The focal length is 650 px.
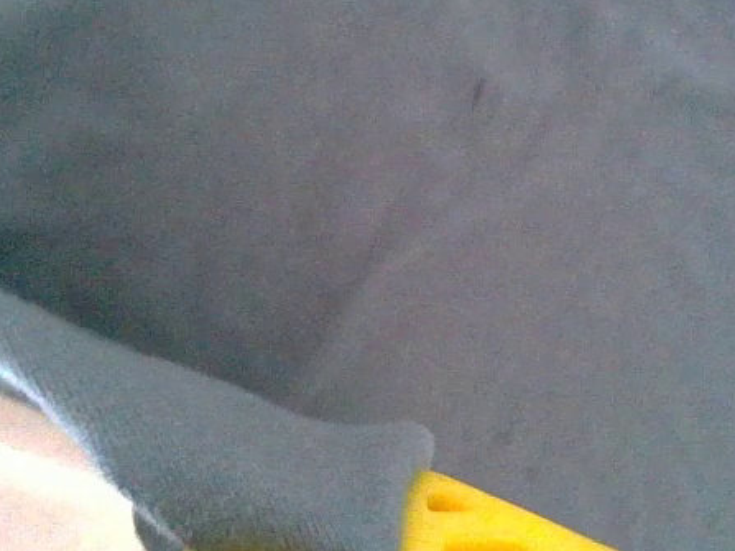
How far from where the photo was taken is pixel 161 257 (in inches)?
8.95

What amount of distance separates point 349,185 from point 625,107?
5.18 inches

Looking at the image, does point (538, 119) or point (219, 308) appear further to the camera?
point (538, 119)

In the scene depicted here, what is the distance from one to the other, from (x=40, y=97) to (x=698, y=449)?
0.344 m

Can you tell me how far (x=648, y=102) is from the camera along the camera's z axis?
28.3cm

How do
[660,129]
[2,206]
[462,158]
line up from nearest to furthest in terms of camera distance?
[2,206] < [462,158] < [660,129]

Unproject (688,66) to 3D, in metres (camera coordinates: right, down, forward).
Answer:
(0.146, -0.095, 0.285)

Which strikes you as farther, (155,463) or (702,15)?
(702,15)

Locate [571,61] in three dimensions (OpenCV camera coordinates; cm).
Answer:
(8.5, -8.9, 26.5)

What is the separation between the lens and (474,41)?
9.82 inches

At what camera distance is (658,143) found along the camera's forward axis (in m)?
0.289

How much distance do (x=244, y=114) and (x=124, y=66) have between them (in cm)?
4.1

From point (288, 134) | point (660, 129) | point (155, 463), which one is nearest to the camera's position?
point (155, 463)

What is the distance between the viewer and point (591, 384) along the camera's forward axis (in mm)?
303

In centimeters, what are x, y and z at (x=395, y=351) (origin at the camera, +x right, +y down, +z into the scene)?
(1.2, 3.1, 26.5)

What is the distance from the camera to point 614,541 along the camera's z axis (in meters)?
0.331

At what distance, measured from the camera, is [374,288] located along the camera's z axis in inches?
10.09

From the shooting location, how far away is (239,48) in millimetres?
222

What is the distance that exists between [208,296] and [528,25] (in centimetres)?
16.5

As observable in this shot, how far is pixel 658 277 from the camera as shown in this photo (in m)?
0.304

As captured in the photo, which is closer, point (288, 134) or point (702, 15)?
point (288, 134)

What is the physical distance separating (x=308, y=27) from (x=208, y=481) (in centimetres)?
18.8

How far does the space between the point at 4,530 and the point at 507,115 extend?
243 mm
